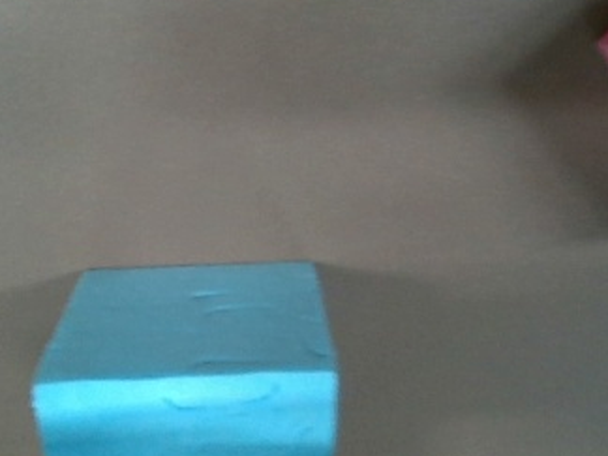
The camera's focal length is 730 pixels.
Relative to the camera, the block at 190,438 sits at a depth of 0.147 m.
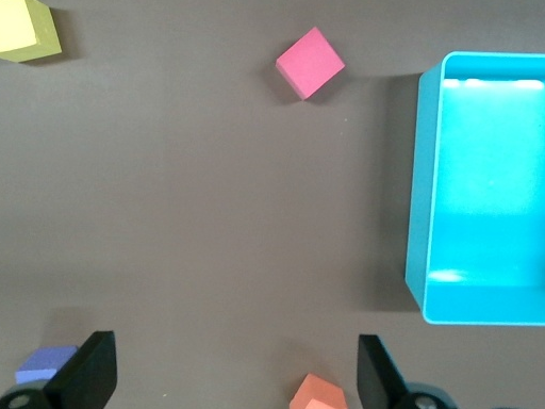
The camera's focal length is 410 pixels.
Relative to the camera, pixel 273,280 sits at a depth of 0.607 m.
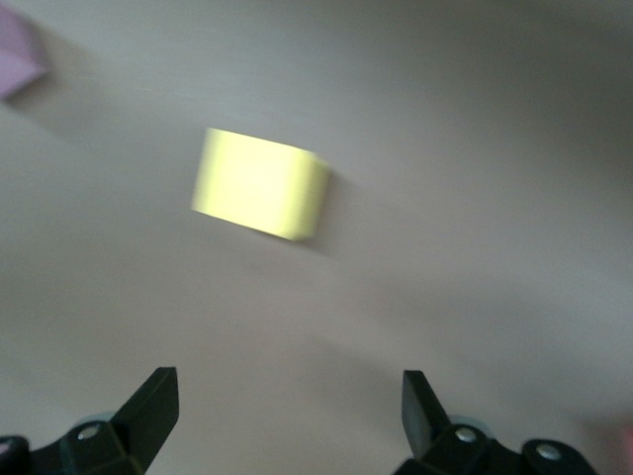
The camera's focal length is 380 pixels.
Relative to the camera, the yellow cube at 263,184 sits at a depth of 0.257 m.
